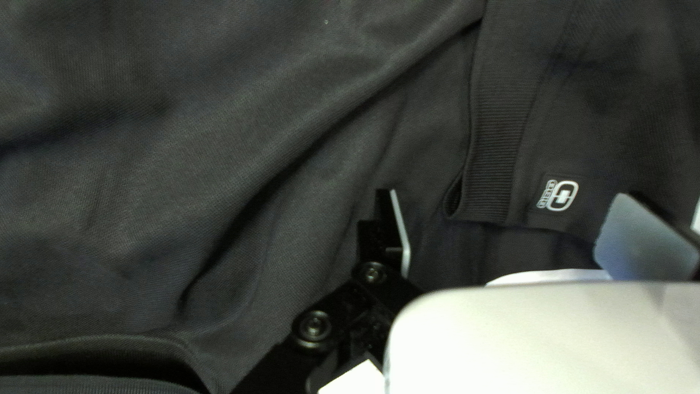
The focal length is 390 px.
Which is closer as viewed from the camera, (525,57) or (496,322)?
(496,322)

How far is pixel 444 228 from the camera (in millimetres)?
190

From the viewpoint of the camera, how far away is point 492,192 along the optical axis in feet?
0.561

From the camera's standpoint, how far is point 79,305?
16.9cm

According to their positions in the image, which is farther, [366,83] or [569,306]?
[366,83]

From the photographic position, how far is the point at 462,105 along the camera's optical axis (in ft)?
0.527

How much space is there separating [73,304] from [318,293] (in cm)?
10.8

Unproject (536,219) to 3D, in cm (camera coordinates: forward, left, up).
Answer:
(18.2, -9.2, -1.0)

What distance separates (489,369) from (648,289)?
1.61 inches

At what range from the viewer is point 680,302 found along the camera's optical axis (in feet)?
0.240

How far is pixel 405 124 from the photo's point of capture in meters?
0.156

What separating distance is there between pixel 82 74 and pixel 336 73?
0.269 feet

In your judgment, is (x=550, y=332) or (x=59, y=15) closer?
(x=550, y=332)

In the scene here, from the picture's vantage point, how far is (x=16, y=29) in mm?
115

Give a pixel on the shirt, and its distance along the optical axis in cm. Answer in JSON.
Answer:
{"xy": [306, 145], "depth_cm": 13.9}

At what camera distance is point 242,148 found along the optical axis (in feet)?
0.445

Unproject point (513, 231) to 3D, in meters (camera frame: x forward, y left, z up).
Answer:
(0.198, -0.088, -0.017)
